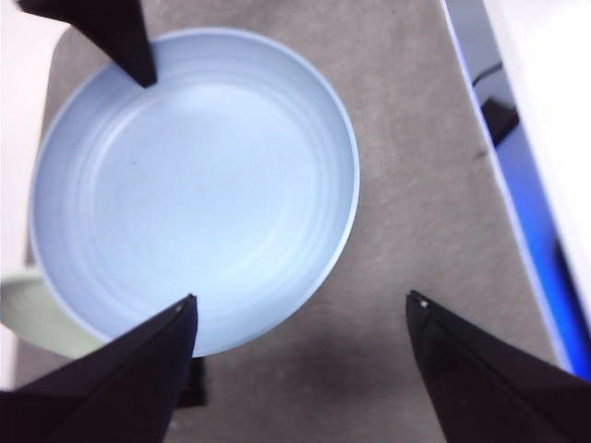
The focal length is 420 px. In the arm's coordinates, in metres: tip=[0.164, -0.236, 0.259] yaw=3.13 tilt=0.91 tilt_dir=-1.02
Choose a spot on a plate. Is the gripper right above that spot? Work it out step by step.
Plate: at (206, 184)
Going straight down, the gripper lands at: (486, 354)
Offset right in the picture ≈ -0.106 m
Offset up in the picture ≈ 0.094 m
Picture right, in the arm's axes = (cos(yaw), sin(yaw)) = (cos(3.13), sin(3.13)) = (-1.000, 0.012)
Picture up, in the arm's axes = (-sin(yaw), cos(yaw)) = (-0.012, -1.000)
Move = offset right * picture right + offset up * picture up = -0.106 * (-1.000, 0.012) + 0.094 * (-0.012, -1.000) = (0.105, -0.095) m
Goal = tip + move = (0.164, -0.236) + (0.105, -0.095) = (0.269, -0.331) m
Distance to move = sqrt(0.105^2 + (-0.095)^2) = 0.142 m
Lined up (within 0.02 m)? 0.142 >= 0.02, so no
